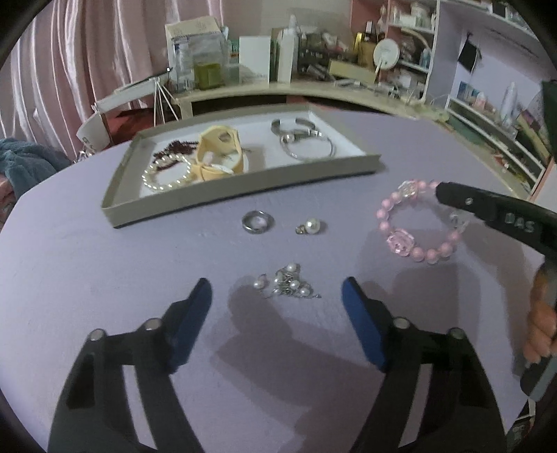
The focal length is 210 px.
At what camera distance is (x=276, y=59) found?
595 mm

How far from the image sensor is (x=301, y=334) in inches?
4.57

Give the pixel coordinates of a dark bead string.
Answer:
(178, 148)

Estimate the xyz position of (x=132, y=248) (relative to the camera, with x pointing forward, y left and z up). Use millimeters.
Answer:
(152, 124, -18)

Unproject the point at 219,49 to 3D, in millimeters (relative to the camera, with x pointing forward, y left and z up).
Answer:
(511, 195, 597)

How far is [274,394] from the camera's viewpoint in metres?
0.091

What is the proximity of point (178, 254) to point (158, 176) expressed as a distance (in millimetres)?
122

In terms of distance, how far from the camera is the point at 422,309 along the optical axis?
0.122 metres

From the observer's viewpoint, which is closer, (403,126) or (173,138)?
(173,138)

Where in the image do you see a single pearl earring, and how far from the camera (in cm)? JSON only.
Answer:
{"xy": [310, 225], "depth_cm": 16.4}

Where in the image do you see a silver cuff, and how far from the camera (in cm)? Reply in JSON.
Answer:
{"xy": [294, 124], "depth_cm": 31.2}

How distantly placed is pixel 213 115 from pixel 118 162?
0.557ft

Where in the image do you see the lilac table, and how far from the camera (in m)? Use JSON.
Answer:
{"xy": [104, 265], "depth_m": 0.138}

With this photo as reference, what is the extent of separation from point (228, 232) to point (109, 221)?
12.0 cm

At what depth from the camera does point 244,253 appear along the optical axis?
0.154 m

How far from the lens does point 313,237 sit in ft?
0.542

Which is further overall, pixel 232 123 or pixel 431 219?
pixel 232 123

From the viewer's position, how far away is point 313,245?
0.527ft

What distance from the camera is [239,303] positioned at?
0.129 meters

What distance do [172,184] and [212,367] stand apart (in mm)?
172

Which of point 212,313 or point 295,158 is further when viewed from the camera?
point 295,158

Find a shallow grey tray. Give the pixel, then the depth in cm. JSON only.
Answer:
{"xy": [244, 190], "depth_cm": 18.9}

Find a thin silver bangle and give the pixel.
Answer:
(310,146)
